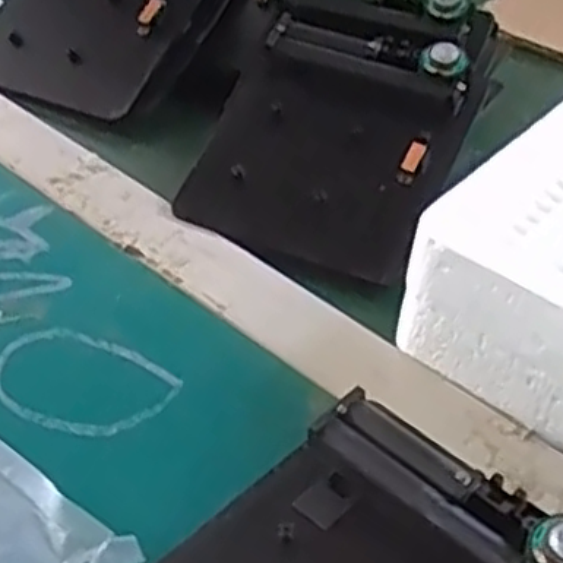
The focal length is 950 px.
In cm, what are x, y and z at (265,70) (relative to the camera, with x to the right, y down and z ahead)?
(-0.8, -10.4, 48.2)

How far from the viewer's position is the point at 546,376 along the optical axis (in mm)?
340

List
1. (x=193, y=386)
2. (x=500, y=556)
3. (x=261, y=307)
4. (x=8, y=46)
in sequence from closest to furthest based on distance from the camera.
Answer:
1. (x=500, y=556)
2. (x=193, y=386)
3. (x=261, y=307)
4. (x=8, y=46)

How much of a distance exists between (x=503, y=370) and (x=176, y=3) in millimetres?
292

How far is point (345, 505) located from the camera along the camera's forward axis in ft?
0.967

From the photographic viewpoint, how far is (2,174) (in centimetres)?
45.1

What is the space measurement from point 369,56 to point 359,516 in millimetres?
261

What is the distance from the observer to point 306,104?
0.468 metres

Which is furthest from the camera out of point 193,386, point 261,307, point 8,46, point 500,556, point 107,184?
point 8,46

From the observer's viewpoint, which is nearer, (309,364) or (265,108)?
(309,364)

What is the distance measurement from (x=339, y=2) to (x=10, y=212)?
20.5 cm

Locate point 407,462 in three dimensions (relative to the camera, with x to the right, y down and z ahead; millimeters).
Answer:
(39, 56, 292)

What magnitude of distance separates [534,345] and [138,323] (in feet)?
0.501

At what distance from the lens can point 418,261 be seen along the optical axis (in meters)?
0.354

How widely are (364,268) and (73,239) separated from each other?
12.8cm

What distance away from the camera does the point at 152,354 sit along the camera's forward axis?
36.6 cm

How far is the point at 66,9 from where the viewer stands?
54.0 centimetres

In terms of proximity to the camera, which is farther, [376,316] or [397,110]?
[397,110]

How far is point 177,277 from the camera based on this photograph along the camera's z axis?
0.403m

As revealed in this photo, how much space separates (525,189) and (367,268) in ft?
0.236

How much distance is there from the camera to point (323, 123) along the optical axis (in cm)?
46.1

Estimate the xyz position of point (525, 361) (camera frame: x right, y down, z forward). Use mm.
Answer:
(87, 29, 342)

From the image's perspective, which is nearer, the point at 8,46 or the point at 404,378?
the point at 404,378
